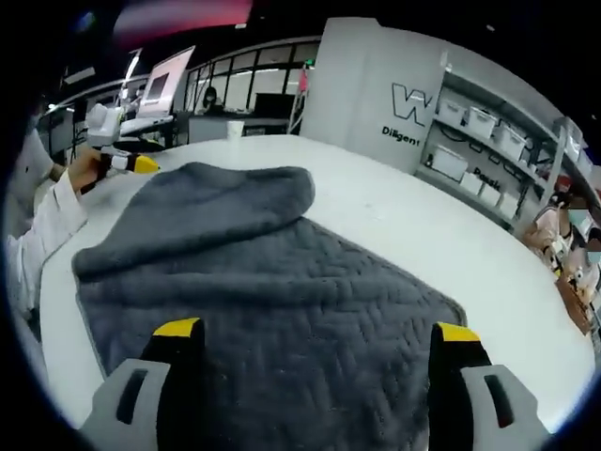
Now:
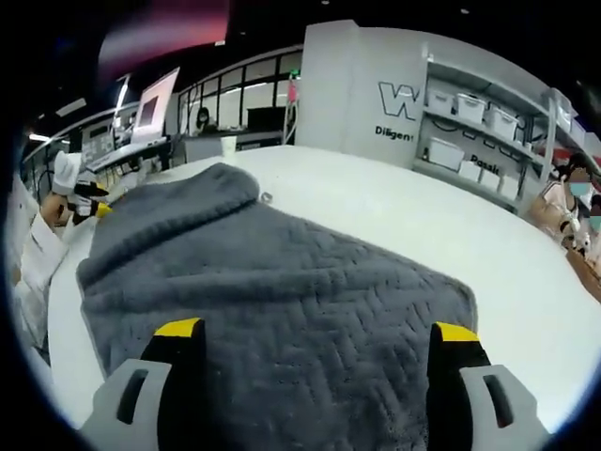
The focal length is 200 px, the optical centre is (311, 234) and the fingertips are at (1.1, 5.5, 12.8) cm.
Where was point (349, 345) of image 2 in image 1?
[350, 355]
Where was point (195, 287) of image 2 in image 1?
[200, 286]
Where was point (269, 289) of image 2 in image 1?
[274, 295]
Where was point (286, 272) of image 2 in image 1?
[293, 278]
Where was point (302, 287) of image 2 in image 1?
[308, 296]
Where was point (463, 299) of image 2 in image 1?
[456, 319]
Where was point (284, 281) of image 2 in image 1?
[290, 288]
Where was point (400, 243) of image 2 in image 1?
[402, 256]
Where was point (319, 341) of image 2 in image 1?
[322, 349]
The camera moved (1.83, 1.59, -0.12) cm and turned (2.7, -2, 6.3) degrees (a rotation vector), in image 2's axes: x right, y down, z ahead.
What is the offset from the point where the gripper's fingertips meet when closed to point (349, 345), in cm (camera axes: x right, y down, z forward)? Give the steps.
Match in image 1: (350, 355)
Lens distortion: too large to triangulate
Depth ~ 13.5 cm
Right of the camera ~ 3.0 cm
Down from the camera ~ 8.5 cm
Offset = (right, down, depth) - fingertips = (3.0, 8.5, 13.5) - (1.1, 5.5, 12.8) = (1.9, 3.0, 0.7) cm
Would the fingertips close on that exact spot? no
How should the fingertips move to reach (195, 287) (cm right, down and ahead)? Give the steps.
Match in image 1: (200, 286)
Lens distortion: large, but it has little effect on this depth
With the camera's turn undone = (200, 286) rotated by (-2.7, 2, -6.3) degrees = (214, 307)
Parallax in y = 307 - 287 = 20 px
Pixels from centre = 307 - 234 = 73 px
Depth = (focal length * move down - pixels from centre * move ahead) / parallax = (200 * 1.59 - 73 * (-0.12)) / 20 = (318 - (-8.76)) / 20 = 326.76 / 20 = 16.3 cm
Right of the camera ~ -11.0 cm
Down from the camera ~ 5.2 cm
Offset = (right, down, depth) - fingertips = (-11.0, 5.2, 16.3) - (1.1, 5.5, 12.8) = (-12.1, -0.3, 3.5) cm
Would the fingertips close on that exact spot? no
